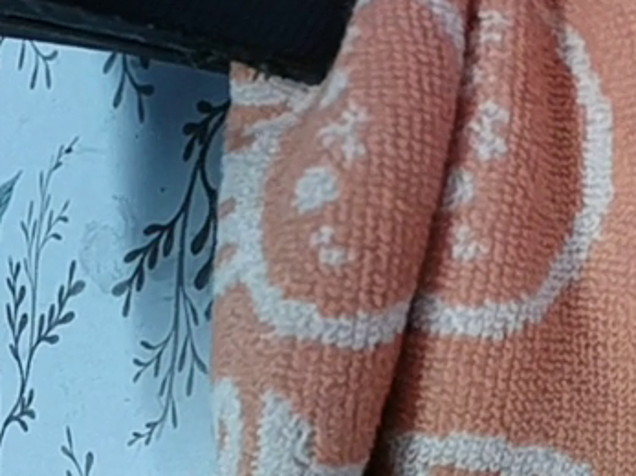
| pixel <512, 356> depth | 8 cm |
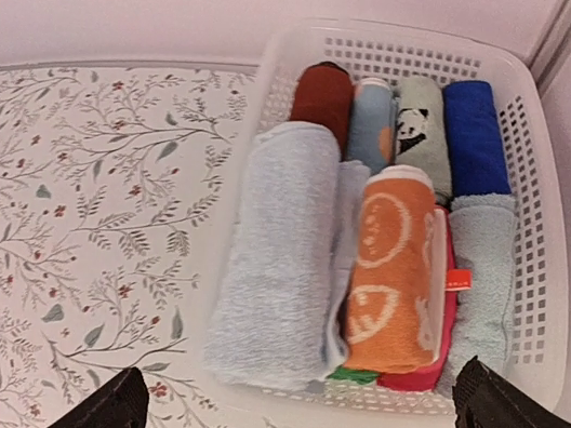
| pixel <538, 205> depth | 26 cm |
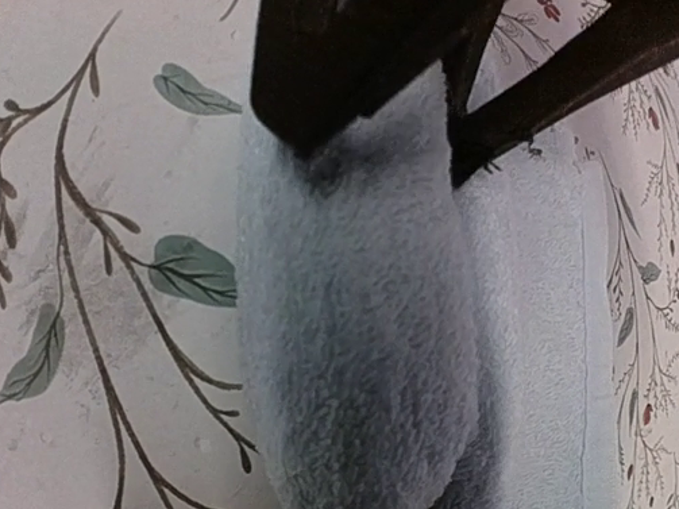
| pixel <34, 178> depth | 9 cm |
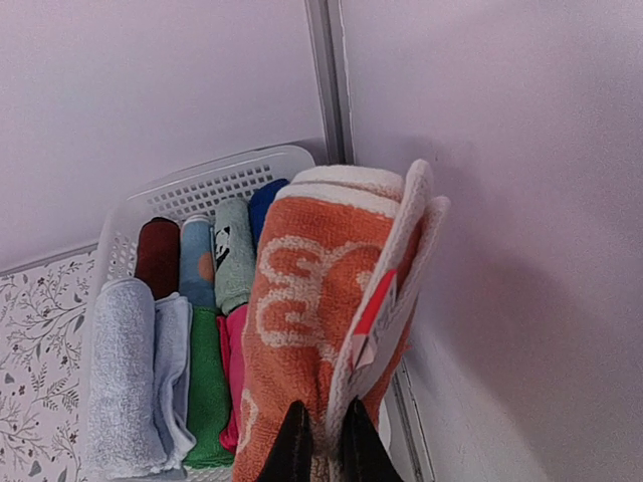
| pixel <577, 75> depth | 7 cm |
